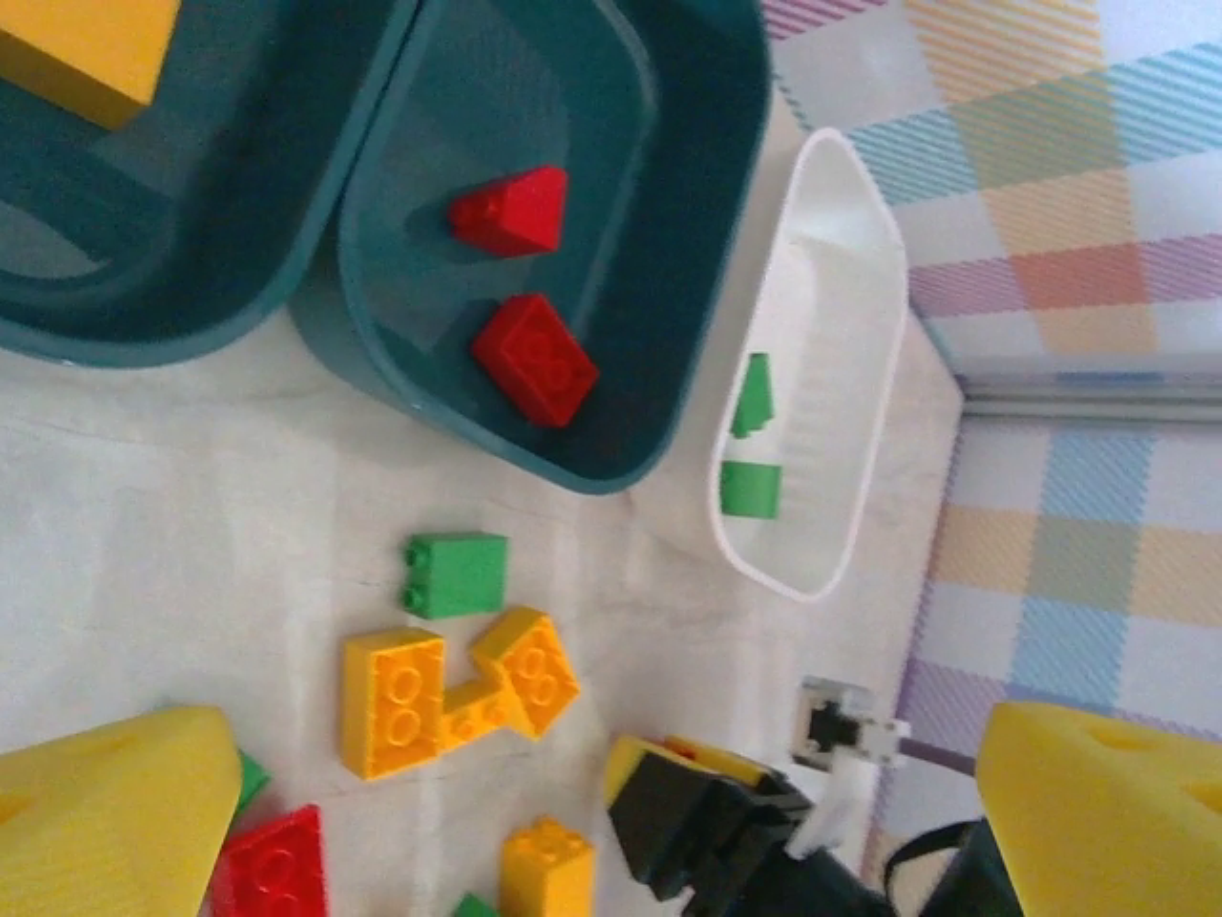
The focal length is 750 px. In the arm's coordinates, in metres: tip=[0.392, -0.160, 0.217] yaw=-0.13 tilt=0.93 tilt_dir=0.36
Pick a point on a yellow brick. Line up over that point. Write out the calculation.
Yellow brick: at (77, 50)
Going straight down, the gripper lands at: (92, 555)
Error right in the picture ≈ -0.009 m
Error up in the picture ≈ 0.128 m
Picture right, in the arm's axes = (cos(yaw), sin(yaw)) = (cos(-0.13), sin(-0.13)) = (0.992, -0.130)
Picture up, in the arm's axes = (-sin(yaw), cos(yaw)) = (0.130, 0.992)
Move = error right × picture right + error up × picture up = -0.009 × (0.992, -0.130) + 0.128 × (0.130, 0.992) = (0.008, 0.128) m
Target = tip + move = (0.392, -0.160) + (0.008, 0.128) = (0.400, -0.032) m
Length of the move = √(0.008² + 0.128²) = 0.128 m
Lined up before the move (within 0.02 m)? 0.128 ≥ 0.02, so no
